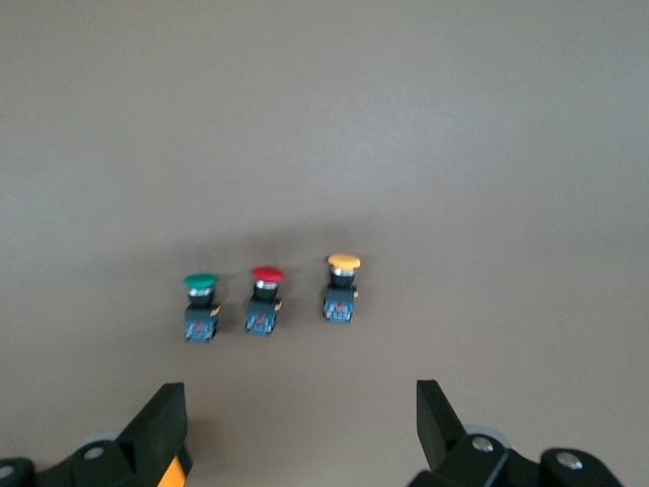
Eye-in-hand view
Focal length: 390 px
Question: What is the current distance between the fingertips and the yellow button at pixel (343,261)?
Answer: 315 millimetres.

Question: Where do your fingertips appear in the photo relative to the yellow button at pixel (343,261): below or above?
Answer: Below.

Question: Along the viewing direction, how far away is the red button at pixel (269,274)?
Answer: 475 millimetres.

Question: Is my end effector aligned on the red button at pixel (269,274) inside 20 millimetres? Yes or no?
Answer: No.

